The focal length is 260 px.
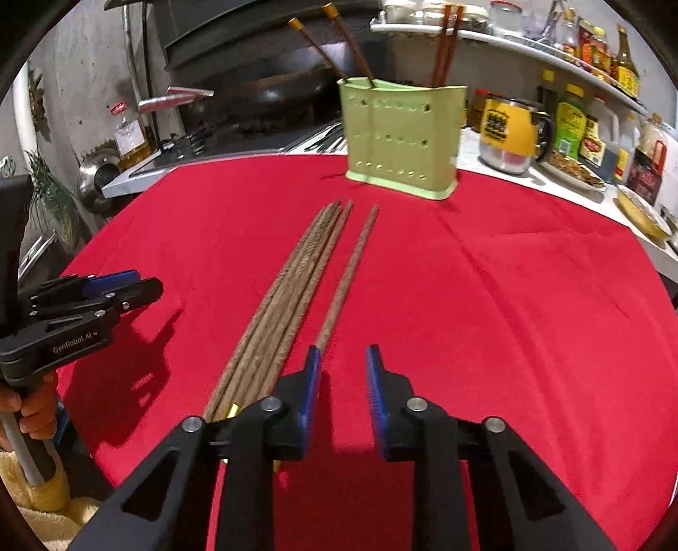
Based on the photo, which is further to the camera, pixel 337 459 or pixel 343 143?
pixel 343 143

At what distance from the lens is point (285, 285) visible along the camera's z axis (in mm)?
198

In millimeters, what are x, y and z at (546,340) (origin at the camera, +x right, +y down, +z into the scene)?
(149, 37, 146)

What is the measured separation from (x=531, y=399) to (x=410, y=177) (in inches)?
10.14

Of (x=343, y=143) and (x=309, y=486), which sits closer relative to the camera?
(x=309, y=486)

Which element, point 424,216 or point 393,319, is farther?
point 424,216

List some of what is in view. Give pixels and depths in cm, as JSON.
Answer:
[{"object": "green utensil holder", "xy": [401, 140], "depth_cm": 25.4}]

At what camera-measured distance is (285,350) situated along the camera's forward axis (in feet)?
0.522

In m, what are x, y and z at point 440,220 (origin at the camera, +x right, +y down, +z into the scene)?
(0.101, -0.072, 0.250)

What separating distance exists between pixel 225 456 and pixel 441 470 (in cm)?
6.2

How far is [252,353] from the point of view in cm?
15.8

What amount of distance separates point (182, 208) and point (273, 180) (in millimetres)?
150

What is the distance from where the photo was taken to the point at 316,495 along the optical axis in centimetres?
10.2

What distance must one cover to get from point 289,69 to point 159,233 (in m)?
0.720

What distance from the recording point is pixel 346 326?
0.173 metres

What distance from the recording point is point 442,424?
0.066 meters

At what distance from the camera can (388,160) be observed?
27.9cm

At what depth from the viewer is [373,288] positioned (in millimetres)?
193
